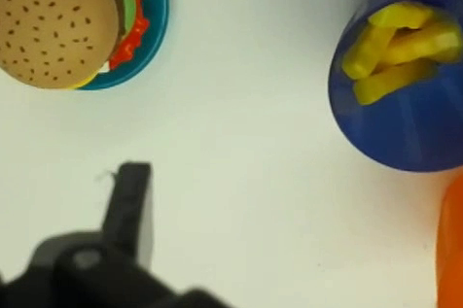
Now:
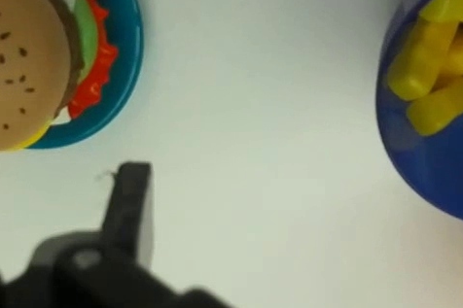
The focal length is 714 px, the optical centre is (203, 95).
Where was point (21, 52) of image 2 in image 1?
[87, 21]
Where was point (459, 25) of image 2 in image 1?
[396, 30]
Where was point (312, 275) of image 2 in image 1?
[275, 203]
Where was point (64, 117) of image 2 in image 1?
[106, 67]
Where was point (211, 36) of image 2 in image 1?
[218, 18]
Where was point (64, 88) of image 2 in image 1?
[111, 48]
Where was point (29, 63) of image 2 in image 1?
[91, 29]
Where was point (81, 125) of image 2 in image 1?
[116, 74]
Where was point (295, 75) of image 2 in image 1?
[277, 53]
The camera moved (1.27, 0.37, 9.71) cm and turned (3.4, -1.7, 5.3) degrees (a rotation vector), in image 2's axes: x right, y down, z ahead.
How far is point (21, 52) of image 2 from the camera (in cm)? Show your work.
In image 1: (87, 21)
Lens distortion: small
Without the rotation = (87, 21) rotated by (-3.4, 1.7, -5.3) degrees = (105, 74)
Disparity in x = 105 - 21 = 84 px
Pixels from centre = 105 - 203 = -98 px
Depth = (focal length × move right - pixels from centre × move ahead) / disparity = (714 × 1.27 - (-98) × 9.71) / 84 = (906.78 - (-951.58)) / 84 = 1858.36 / 84 = 22.1 cm
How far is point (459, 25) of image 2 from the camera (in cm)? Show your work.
In image 1: (396, 30)
Lens distortion: small
Without the rotation = (396, 30) rotated by (-3.4, 1.7, -5.3) degrees = (413, 54)
Disparity in x = 413 - 459 = -46 px
Pixels from centre = 413 - 203 = 210 px
Depth = (focal length × move right - pixels from centre × move ahead) / disparity = (714 × 1.27 - 210 × 9.71) / (-46) = (906.78 - 2039.1) / (-46) = -1132.32 / (-46) = 24.6 cm
